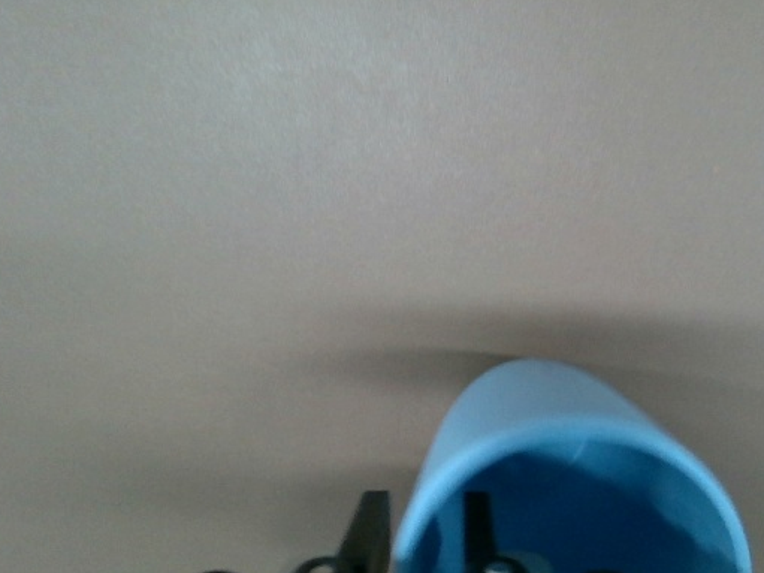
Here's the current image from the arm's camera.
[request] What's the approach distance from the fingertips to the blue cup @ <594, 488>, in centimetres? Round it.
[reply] 4cm in the pointing direction.
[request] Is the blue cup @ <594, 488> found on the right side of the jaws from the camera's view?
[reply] yep
